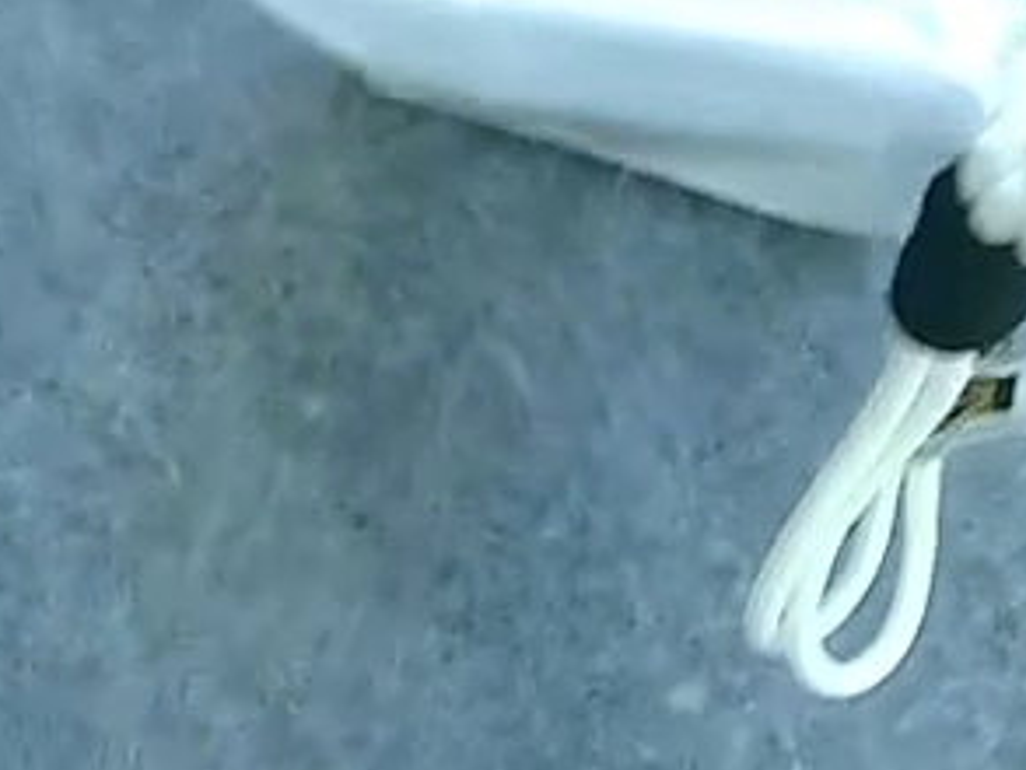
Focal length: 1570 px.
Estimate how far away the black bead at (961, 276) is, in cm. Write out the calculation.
Physical size ≈ 1.8 cm
Edges: (907, 236), (1019, 320)
Apparent size = √((1019 − 907)² + (320 − 236)²) = 140 px
Distance from the camera = focal length × physical size ÷ apparent size = 1570 × 1.8 ÷ 140 = 20.2 cm
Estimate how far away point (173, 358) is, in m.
0.323
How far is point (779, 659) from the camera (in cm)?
31.9
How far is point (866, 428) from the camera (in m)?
0.227
